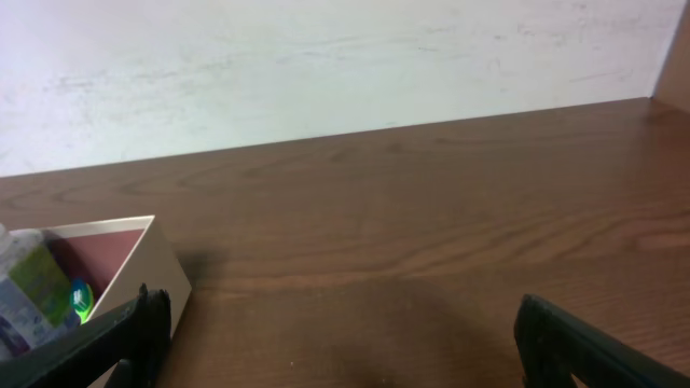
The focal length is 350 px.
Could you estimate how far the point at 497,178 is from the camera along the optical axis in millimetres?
448

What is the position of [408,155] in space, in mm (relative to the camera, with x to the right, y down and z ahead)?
(99, -55, 525)

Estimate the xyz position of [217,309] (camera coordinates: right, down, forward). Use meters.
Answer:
(-0.114, 0.107, 0.318)

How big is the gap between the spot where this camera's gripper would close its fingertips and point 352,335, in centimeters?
20.2

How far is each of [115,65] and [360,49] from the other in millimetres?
381

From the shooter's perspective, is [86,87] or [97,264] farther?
[86,87]

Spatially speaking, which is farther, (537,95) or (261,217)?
(537,95)

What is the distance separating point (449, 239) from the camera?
36.2 centimetres

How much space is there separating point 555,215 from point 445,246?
130 millimetres

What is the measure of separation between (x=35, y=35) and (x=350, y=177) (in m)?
0.512

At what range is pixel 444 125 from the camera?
0.600m

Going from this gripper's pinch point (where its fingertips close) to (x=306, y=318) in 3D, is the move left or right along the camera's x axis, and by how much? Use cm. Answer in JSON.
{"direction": "left", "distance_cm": 3.0}

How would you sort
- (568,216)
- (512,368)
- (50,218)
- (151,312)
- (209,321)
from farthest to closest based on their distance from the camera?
1. (50,218)
2. (568,216)
3. (209,321)
4. (512,368)
5. (151,312)

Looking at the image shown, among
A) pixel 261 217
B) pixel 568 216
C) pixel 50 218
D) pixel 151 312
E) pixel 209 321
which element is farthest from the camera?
pixel 50 218

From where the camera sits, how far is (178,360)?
10.98 inches

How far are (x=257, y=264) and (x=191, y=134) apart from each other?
0.346 metres

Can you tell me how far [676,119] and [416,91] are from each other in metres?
0.394

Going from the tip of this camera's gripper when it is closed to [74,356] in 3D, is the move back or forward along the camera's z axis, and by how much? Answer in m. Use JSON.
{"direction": "back", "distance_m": 0.030}

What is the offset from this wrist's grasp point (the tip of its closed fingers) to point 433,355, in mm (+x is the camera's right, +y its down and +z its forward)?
(69, 86, 164)

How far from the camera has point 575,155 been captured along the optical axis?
47.2 centimetres

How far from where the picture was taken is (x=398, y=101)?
587 millimetres

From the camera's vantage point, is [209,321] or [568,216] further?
[568,216]

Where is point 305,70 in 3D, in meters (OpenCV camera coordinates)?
(-0.057, -0.193, 0.553)

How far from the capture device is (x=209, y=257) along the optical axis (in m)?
0.382

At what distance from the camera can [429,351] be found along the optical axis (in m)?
0.261

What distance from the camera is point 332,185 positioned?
18.80 inches

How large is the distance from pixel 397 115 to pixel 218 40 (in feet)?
1.008
